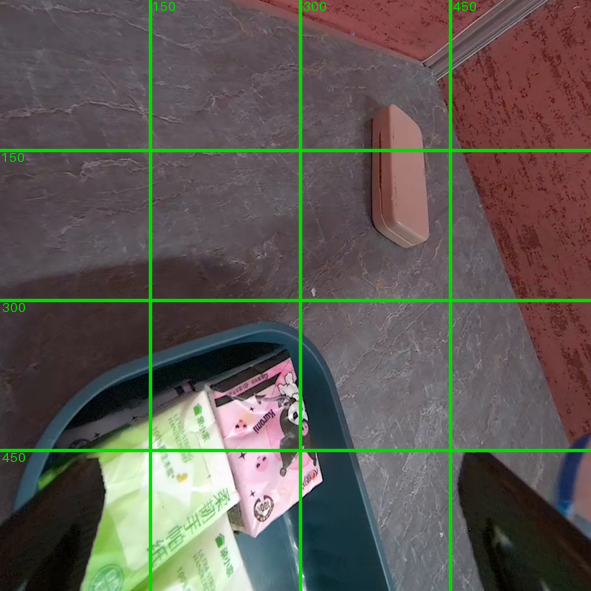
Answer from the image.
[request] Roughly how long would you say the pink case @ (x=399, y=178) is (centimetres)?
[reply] Around 16.8 centimetres.
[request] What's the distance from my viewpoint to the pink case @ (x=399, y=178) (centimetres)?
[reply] Around 42.6 centimetres.
